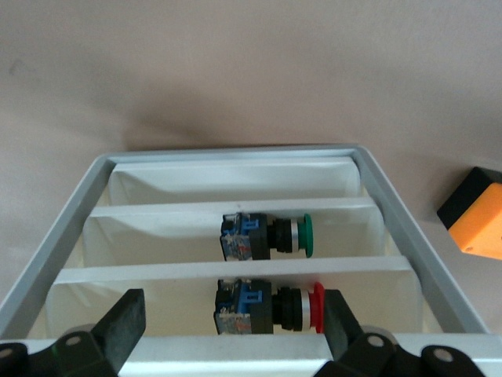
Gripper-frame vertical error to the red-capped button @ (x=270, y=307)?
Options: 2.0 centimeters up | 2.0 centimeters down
2.0 centimeters down
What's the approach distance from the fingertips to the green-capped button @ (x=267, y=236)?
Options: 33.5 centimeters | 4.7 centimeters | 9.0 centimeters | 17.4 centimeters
9.0 centimeters
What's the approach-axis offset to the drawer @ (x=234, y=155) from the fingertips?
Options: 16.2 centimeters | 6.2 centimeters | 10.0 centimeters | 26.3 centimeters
16.2 centimeters
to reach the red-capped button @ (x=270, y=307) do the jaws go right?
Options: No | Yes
Yes
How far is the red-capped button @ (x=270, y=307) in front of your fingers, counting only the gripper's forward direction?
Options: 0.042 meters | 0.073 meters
0.042 meters
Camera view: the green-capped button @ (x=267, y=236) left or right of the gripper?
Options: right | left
right
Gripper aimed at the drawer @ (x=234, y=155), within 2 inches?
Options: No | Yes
No
